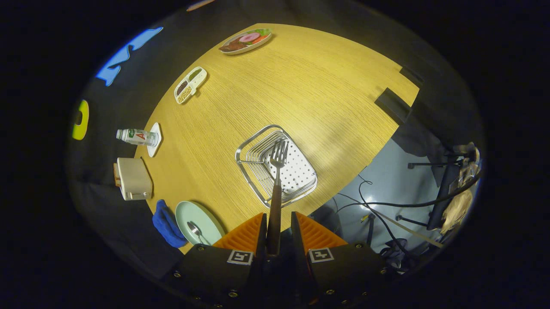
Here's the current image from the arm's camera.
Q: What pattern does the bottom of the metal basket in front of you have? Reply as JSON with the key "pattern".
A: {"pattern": "small round holes"}
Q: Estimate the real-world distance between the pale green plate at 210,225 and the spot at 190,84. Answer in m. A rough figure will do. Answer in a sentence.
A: The pale green plate at 210,225 and the spot at 190,84 are 0.53 meters apart.
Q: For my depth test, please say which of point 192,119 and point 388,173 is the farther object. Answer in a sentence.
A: As for point 192,119 and point 388,173, the farther away is point 388,173.
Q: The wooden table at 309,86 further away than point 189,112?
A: no
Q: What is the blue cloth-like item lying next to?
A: The pale green plate
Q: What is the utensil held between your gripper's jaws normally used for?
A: It is normally used for picking up and eating food.
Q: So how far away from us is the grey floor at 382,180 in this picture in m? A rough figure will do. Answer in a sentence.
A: Measured from the camera, the grey floor at 382,180 is 0.74 meters away.
